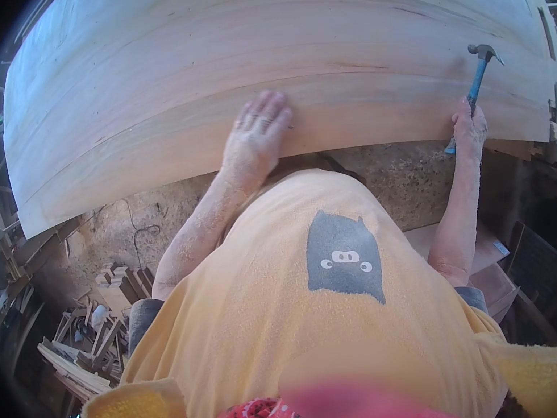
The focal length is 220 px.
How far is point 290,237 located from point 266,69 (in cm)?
28.6

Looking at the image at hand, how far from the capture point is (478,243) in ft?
3.958

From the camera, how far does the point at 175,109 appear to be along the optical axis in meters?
0.349

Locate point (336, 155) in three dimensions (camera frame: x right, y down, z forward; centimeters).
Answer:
(34.2, -32.4, 127.7)

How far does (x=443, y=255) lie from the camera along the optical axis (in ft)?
1.023

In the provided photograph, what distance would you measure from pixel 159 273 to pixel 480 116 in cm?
66.5

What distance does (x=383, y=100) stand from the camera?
34.3 cm

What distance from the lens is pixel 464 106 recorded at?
0.283m

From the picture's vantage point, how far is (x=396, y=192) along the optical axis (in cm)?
134.3

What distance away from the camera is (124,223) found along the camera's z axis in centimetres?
141.4

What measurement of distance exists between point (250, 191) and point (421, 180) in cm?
139.1

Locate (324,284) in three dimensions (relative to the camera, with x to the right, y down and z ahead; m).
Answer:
(0.037, 0.063, 0.177)

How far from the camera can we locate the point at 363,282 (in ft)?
0.573

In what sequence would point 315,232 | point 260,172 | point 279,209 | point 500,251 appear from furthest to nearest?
1. point 500,251
2. point 260,172
3. point 279,209
4. point 315,232

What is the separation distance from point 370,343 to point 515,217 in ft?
9.247

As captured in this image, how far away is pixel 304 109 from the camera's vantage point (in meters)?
0.357

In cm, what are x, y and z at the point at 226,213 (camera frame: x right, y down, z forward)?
(-8.4, 0.6, 35.6)

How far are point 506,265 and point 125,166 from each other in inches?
124.83

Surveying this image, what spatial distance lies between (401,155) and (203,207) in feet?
4.399

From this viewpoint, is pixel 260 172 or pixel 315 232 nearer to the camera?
pixel 315 232

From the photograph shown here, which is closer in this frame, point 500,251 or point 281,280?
point 281,280

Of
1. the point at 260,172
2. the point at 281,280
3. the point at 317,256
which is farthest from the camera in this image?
the point at 260,172
